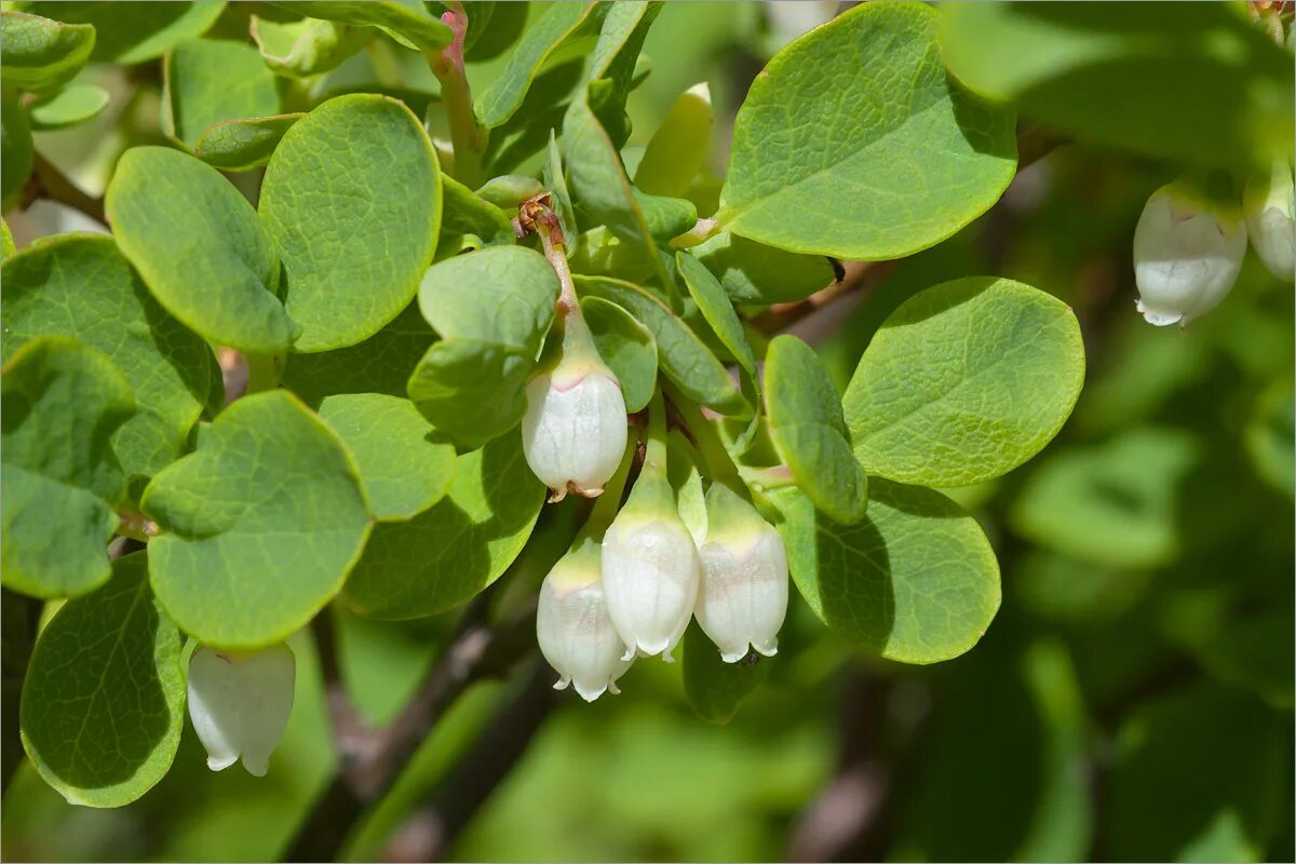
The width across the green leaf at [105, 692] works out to 0.007 m.
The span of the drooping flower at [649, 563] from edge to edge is 0.004 m.
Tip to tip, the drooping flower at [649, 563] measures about 0.011 m.
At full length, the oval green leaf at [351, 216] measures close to 0.011 m.
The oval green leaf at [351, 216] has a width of 0.008 m.
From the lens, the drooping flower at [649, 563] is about 0.092 m away.
